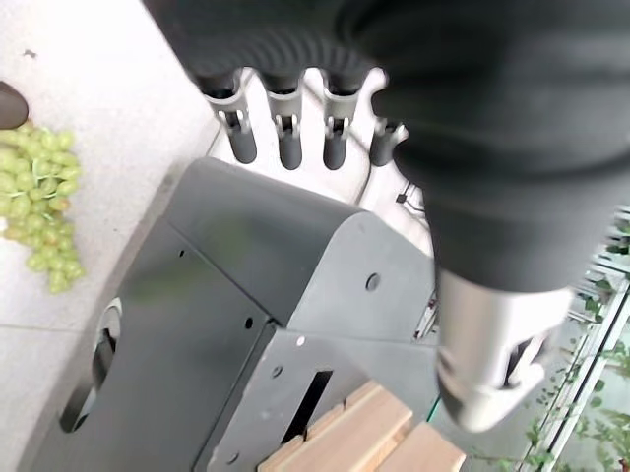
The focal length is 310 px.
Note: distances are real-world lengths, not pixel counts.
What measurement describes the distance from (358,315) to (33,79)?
54.3 cm

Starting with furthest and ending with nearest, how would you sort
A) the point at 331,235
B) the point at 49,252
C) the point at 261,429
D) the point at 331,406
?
the point at 49,252, the point at 331,406, the point at 261,429, the point at 331,235

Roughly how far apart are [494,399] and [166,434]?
1.126 feet

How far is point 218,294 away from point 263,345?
0.099 metres

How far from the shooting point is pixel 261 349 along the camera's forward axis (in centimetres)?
27.5

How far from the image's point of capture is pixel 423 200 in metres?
0.066

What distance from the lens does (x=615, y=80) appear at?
0.134 feet

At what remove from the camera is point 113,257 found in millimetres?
553

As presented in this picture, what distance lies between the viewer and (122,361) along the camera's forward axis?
1.396ft

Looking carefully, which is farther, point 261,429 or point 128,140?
point 128,140

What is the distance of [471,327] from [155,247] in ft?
1.671

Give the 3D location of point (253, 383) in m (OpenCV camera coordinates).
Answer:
(-0.060, 0.116, 0.273)

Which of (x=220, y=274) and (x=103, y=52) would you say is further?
(x=103, y=52)

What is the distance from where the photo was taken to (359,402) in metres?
0.405

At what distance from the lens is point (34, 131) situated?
1.371ft

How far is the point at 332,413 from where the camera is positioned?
15.15 inches

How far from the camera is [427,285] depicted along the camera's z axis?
1.490 ft

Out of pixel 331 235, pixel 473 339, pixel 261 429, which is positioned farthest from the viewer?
pixel 261 429

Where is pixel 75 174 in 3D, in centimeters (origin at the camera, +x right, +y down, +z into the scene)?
(-36.3, -11.6, 45.6)

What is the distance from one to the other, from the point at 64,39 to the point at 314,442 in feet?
2.068

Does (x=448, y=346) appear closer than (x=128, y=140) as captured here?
Yes

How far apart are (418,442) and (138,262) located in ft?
1.584

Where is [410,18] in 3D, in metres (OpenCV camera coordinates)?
(0.014, -0.037, 0.048)
